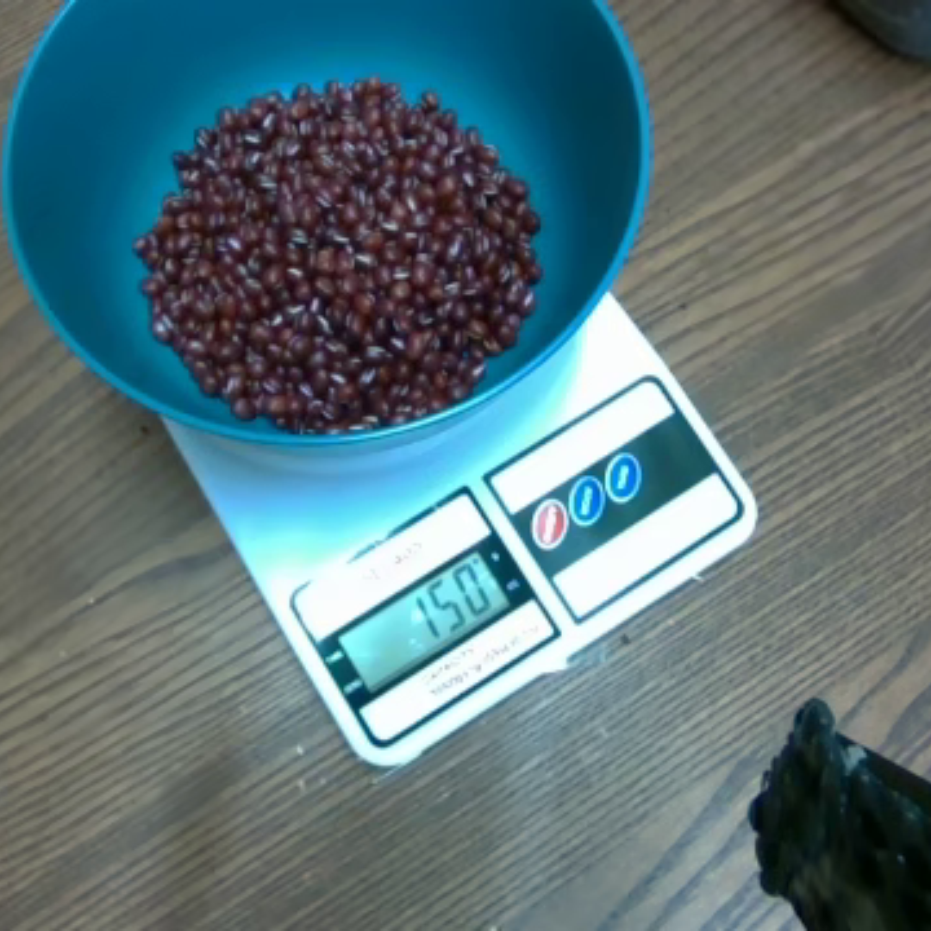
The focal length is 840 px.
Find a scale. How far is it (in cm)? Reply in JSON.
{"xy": [451, 554], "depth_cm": 26.8}
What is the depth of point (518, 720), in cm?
27.1
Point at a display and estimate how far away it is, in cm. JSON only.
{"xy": [435, 616], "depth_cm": 26.5}
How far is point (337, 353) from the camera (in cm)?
24.9
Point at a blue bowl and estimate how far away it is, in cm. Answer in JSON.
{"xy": [140, 63], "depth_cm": 25.3}
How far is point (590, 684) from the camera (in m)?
0.273
